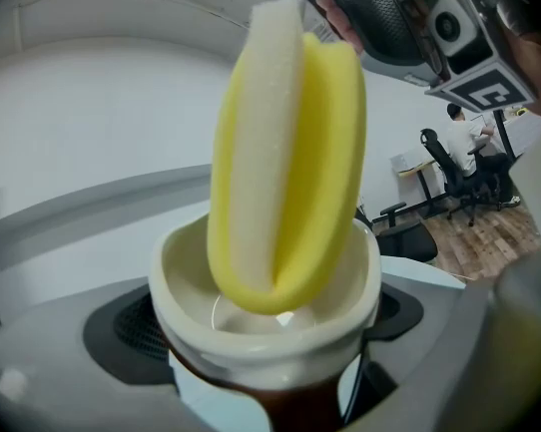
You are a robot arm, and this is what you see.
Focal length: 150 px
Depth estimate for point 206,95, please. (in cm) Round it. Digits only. 98
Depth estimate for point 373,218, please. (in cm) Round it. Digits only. 272
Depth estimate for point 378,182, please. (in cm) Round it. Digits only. 244
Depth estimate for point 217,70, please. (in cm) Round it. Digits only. 117
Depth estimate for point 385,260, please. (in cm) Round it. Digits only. 49
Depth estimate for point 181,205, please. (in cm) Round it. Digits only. 82
